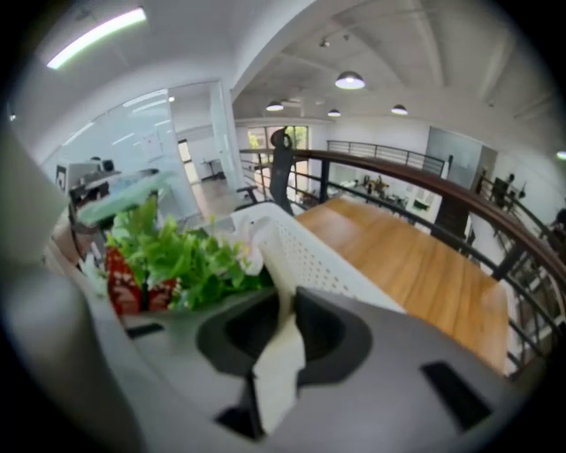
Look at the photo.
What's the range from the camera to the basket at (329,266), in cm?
Close to 15.8 cm.
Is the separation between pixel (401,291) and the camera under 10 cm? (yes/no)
No.
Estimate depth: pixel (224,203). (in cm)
Maybe 272.9 cm.
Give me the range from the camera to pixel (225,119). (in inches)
Estimated at 75.3 in.
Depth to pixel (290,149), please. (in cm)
The depth is 92.6 cm.
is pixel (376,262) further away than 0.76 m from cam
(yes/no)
No.
